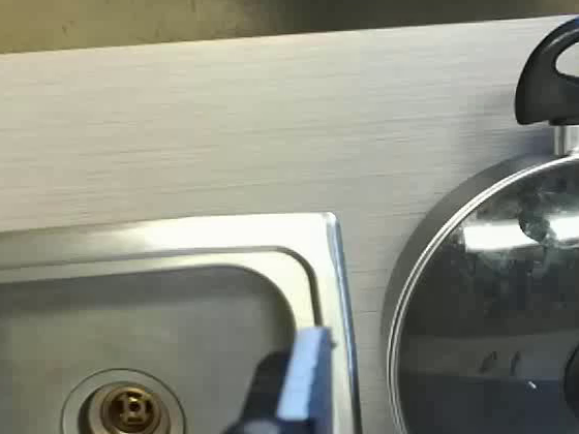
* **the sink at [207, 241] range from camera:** 0.554 metres
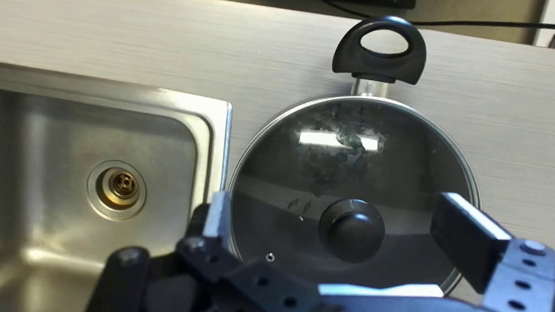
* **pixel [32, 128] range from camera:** 0.695 metres
